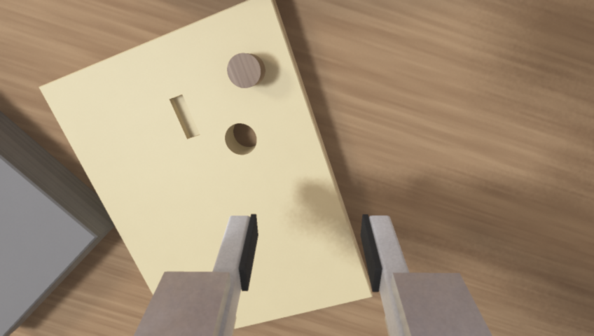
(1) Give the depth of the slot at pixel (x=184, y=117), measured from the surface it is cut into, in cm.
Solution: 0.4
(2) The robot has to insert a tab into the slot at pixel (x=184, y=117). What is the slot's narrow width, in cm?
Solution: 0.7
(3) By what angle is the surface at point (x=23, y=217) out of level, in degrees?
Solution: 0
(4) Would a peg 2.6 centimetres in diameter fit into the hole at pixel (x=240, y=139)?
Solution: nope
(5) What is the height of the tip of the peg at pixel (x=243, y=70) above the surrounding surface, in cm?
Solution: 1.1
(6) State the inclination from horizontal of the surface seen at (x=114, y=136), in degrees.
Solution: 0
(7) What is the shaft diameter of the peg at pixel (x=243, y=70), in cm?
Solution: 1.3
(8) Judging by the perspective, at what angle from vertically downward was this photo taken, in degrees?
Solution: 18
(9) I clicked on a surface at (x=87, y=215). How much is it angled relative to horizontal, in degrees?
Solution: 90
